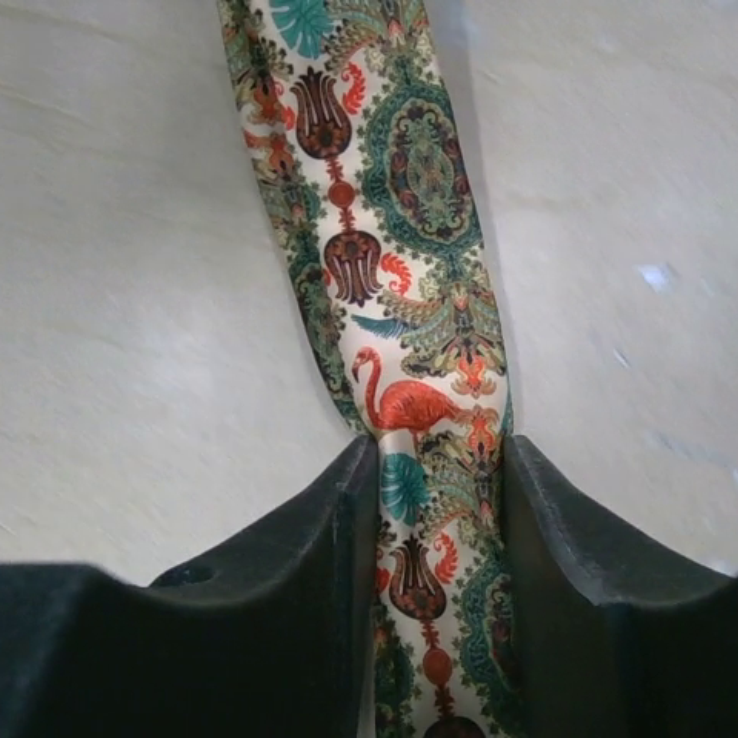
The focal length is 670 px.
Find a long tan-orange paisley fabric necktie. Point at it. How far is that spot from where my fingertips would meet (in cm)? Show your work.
Where the fingertips would meet: at (440, 448), depth: about 15.0 cm
Long tan-orange paisley fabric necktie: at (342, 99), depth: about 14.8 cm
Forward = object depth - fingertip depth = 14.8 - 15.0 = -0.2 cm
Right of the fingertips: about -2.2 cm
Down from the fingertips: about -7.8 cm
Straight-line distance = sqrt(forward^2 + right^2 + down^2) = sqrt((-0.2)^2 + (-2.2)^2 + (-7.8)^2) = 8.1 cm
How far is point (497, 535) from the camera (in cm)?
13.7
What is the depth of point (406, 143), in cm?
15.1
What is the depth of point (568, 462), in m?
0.155
